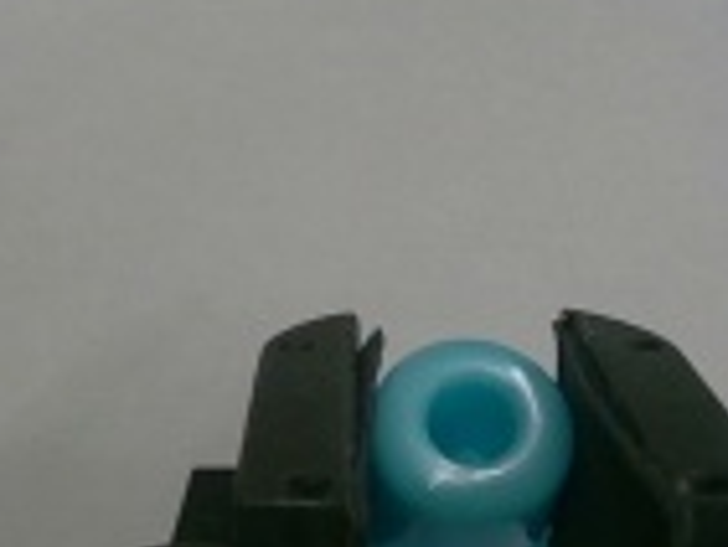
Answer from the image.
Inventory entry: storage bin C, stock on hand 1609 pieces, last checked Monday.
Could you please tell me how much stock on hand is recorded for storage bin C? The recorded stock on hand for storage bin C is 1609 pieces.
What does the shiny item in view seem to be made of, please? Probably glossy plastic
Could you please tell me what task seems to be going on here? Picking up or handling an object
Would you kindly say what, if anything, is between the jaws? A glossy, rounded blue object with a hole in it, like a bead, is between the jaws.
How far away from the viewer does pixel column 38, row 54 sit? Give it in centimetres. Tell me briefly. From the lens, pixel column 38, row 54 is about 17.0 cm away.
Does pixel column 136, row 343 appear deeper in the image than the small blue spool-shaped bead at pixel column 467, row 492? yes
